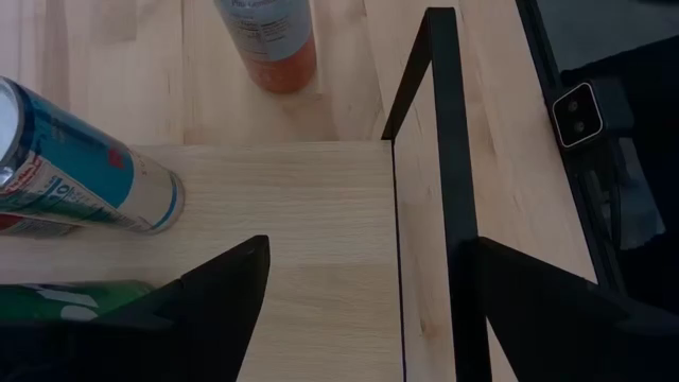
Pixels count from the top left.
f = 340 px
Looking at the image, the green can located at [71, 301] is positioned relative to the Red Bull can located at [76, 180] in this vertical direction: down.
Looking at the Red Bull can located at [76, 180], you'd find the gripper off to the right in this shot.
